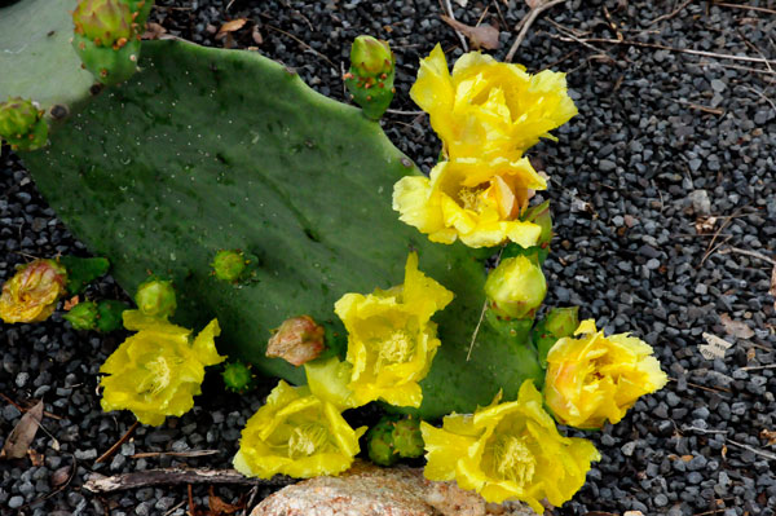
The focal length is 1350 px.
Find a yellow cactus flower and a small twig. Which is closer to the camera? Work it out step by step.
Yellow cactus flower: pixel (489, 104), depth ≈ 57.9 cm
Small twig: pixel (172, 479), depth ≈ 71.1 cm
Depths: 57.9 < 71.1
Answer: yellow cactus flower
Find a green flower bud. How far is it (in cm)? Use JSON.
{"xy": [371, 75], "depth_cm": 59.7}
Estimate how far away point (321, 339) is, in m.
0.634
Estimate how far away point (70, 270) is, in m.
0.678
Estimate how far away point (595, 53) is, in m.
0.888
